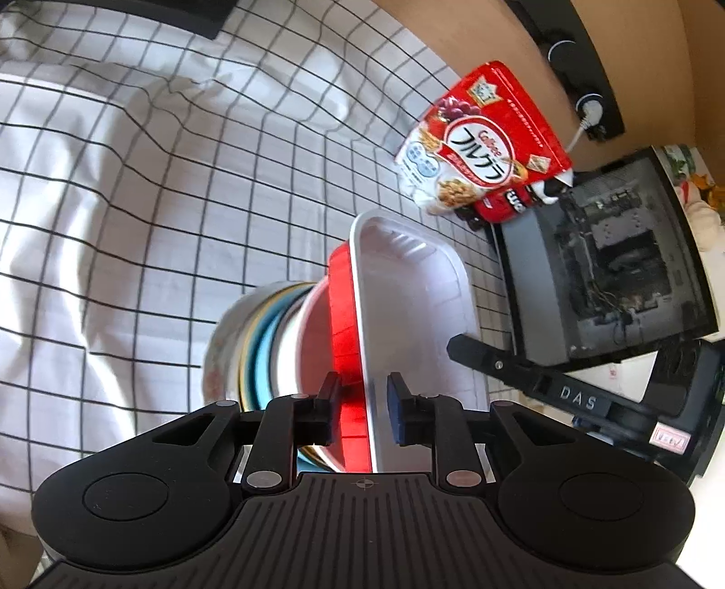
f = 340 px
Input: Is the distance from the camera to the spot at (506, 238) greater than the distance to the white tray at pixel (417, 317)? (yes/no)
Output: yes
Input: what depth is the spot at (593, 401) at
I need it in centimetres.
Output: Depth: 14.7 cm.
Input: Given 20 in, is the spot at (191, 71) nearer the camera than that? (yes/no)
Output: yes
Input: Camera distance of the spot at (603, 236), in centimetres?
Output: Its depth is about 51.9 cm.
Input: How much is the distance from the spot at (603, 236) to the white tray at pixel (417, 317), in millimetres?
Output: Just about 529 mm.
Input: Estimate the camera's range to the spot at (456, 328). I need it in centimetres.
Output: That's 23.2 cm.
